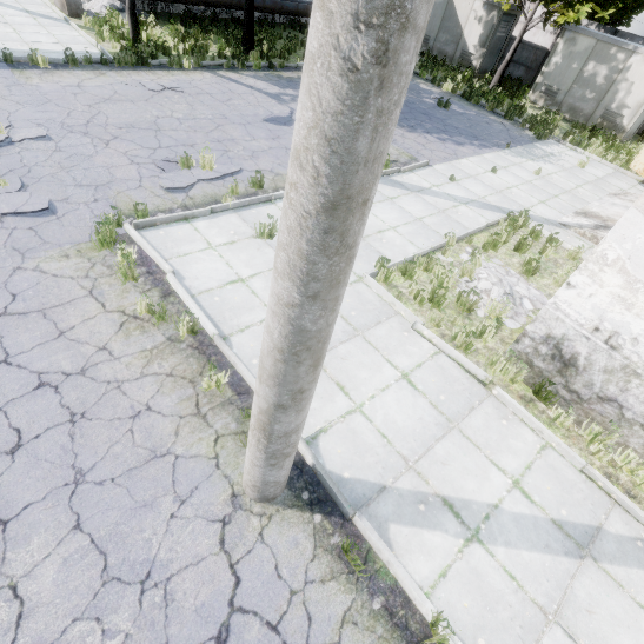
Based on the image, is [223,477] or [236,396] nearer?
[223,477]

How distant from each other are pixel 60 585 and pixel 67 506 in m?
0.69

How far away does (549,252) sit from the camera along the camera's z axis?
29.9 feet

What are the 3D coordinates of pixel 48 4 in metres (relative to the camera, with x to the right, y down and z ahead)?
(-11.10, -12.89, 15.47)

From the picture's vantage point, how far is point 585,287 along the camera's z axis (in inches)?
197

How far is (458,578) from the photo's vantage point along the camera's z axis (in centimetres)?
398

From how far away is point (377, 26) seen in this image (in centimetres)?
118

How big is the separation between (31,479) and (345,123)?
15.0ft

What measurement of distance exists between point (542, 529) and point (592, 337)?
2.59 metres

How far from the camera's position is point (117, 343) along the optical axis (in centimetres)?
516

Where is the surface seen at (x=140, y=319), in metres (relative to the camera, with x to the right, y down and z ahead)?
(-2.66, -0.03, 5.51)

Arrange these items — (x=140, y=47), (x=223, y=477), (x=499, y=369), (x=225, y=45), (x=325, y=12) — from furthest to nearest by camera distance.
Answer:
(x=225, y=45), (x=140, y=47), (x=499, y=369), (x=223, y=477), (x=325, y=12)

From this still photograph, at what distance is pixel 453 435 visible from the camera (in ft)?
17.1

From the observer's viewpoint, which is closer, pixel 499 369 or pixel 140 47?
pixel 499 369

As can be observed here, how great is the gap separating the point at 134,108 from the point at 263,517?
11195mm

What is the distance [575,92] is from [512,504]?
23066mm

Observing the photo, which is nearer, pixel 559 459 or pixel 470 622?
pixel 470 622

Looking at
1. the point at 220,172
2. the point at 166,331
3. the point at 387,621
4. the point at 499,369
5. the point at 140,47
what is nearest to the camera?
the point at 387,621

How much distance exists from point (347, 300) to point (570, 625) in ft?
16.4

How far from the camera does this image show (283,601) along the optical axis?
3551 mm

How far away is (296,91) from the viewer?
14.3 meters

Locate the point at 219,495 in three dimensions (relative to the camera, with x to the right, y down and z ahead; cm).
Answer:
(-112, 189, 408)

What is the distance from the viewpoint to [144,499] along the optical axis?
154 inches
